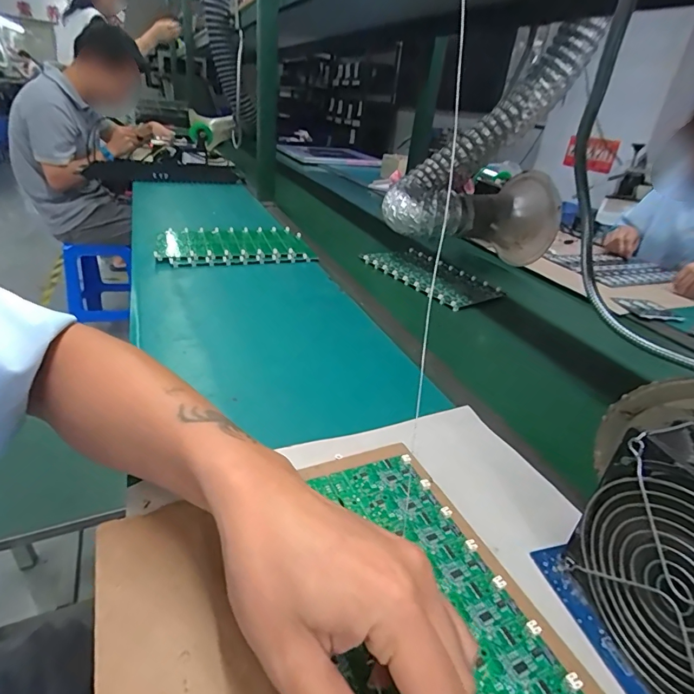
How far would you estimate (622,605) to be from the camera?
0.247 metres

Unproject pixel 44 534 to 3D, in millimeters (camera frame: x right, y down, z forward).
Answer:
(-422, 261, 605)

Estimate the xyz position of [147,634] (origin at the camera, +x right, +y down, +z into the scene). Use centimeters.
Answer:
(-10.9, 15.7, 23.6)

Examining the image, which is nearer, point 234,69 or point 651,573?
point 651,573

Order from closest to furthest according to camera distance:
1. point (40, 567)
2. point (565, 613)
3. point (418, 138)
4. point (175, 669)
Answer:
point (175, 669) < point (565, 613) < point (40, 567) < point (418, 138)

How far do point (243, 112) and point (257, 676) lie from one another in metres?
1.586

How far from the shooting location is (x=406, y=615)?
6.51 inches

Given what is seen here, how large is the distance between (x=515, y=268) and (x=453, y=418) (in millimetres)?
568

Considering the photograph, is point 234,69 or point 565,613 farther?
point 234,69

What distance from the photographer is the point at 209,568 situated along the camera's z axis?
0.889 feet

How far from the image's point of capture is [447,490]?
348 mm

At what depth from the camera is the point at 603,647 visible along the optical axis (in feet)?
0.829

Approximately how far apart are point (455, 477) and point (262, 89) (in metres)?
1.012

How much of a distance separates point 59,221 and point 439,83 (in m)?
1.421

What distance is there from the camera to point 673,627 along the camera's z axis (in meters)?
0.219

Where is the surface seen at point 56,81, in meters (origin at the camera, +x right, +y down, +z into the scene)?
(-0.969, -0.886, 1.445)

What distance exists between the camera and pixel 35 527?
0.592 metres

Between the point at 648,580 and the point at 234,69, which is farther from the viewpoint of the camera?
the point at 234,69

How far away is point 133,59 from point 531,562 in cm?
190.2

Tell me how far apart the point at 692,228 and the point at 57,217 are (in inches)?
77.76

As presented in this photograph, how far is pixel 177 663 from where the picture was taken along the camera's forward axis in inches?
8.88

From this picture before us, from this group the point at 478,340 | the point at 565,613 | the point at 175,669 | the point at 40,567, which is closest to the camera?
the point at 175,669

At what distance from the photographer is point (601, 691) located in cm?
23.3
